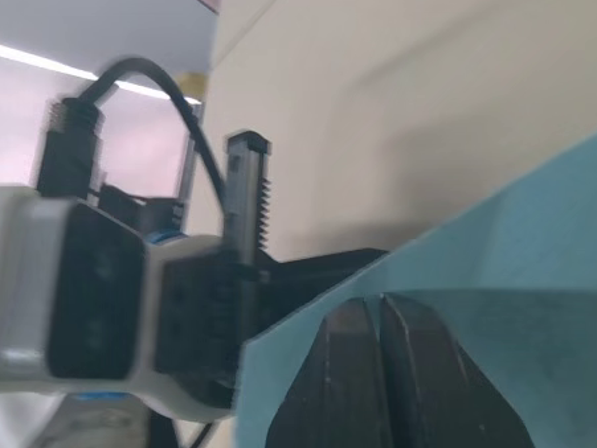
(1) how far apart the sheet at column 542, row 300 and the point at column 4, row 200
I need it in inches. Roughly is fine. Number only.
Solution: 4
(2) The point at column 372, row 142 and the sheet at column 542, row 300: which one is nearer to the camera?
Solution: sheet at column 542, row 300
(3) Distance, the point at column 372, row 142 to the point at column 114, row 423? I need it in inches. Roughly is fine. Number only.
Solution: 7
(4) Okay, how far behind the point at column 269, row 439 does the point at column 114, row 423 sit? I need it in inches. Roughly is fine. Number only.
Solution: 7
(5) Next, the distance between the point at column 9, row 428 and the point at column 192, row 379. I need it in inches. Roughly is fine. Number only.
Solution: 6
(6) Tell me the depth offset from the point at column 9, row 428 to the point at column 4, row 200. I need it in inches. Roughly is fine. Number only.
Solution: -5
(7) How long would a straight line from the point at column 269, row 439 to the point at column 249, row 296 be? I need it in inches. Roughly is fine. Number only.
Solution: 3
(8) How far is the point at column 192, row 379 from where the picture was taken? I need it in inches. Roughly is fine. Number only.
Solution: 6
